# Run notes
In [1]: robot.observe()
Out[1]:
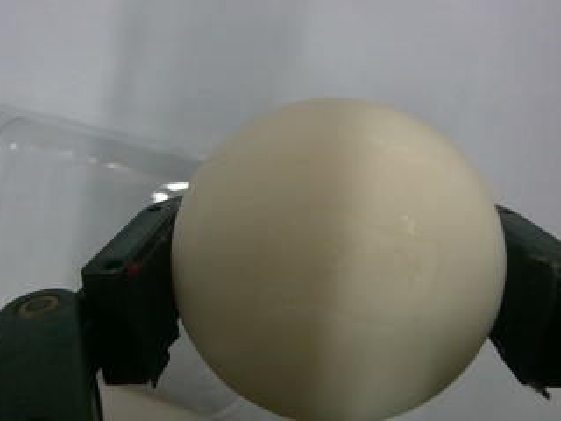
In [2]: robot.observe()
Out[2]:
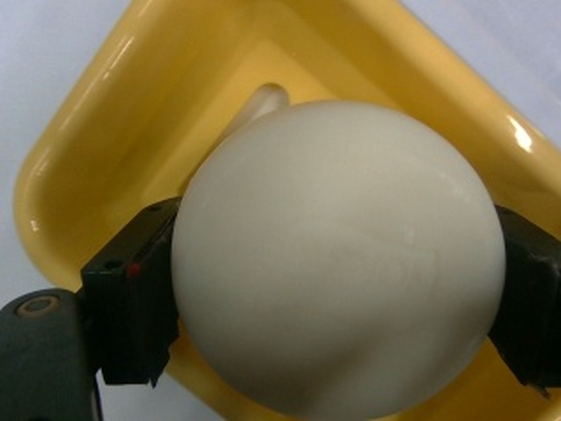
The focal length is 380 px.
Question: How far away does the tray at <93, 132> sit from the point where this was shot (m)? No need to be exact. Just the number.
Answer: 0.08

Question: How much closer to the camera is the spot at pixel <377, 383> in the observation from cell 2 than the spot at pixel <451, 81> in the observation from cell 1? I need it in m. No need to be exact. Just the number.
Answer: 0.07

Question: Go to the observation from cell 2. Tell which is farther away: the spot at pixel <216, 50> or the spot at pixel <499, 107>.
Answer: spot at pixel <216, 50>

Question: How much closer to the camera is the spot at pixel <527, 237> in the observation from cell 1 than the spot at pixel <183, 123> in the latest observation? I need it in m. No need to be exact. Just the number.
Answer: 0.03

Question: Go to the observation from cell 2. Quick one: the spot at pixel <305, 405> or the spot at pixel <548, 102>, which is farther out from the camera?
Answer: spot at pixel <548, 102>

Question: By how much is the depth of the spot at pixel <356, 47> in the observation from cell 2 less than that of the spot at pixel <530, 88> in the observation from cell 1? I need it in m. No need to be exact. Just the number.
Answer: 0.05

